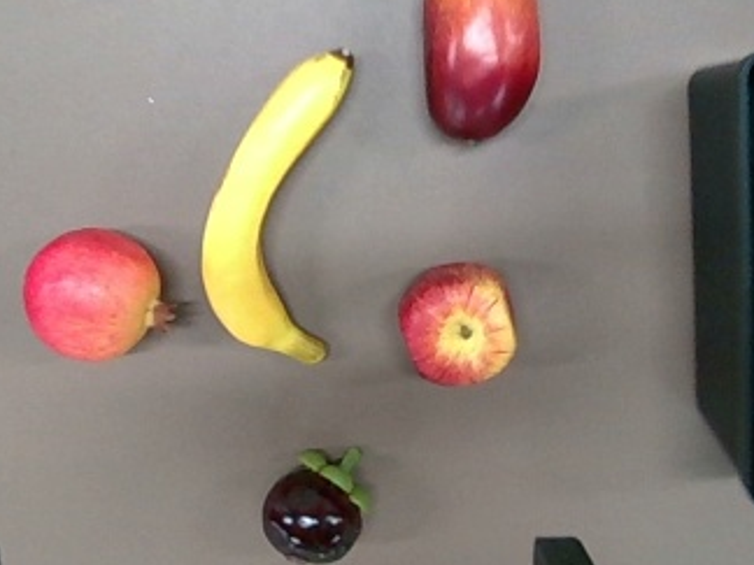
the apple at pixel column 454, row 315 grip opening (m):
0.06
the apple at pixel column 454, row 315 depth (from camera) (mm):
504
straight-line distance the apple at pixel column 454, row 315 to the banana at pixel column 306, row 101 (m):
0.15
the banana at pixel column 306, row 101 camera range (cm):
51
